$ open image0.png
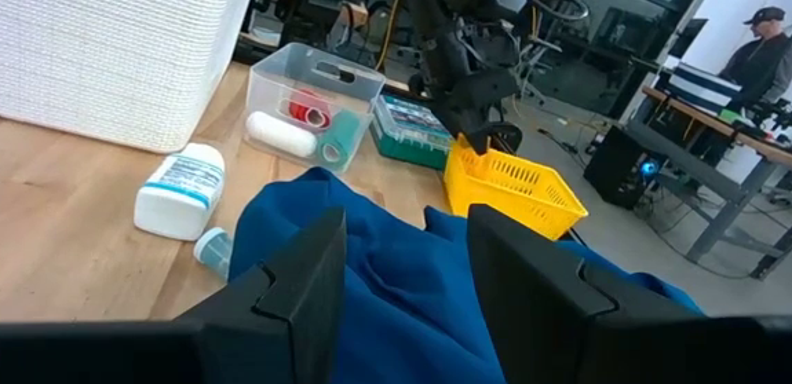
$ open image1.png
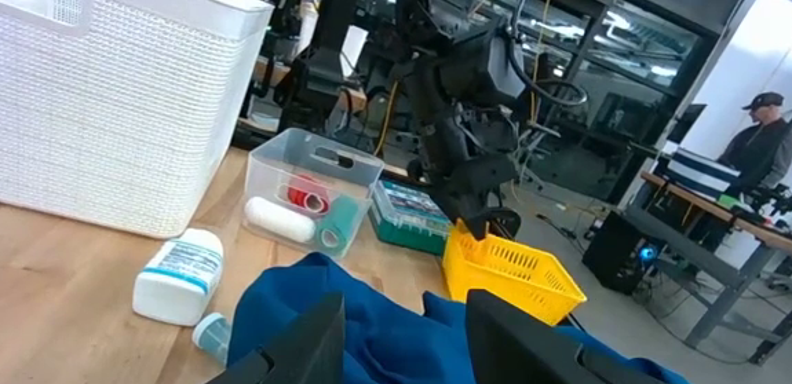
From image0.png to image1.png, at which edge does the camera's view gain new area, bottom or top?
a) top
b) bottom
a
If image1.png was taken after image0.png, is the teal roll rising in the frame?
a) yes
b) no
b
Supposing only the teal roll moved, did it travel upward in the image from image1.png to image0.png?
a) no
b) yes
b
